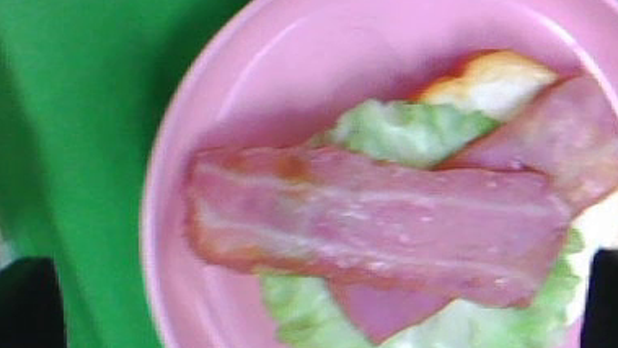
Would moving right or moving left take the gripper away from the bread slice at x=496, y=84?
left
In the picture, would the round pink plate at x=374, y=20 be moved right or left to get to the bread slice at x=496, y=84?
right
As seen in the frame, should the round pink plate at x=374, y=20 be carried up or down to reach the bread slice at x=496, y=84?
down
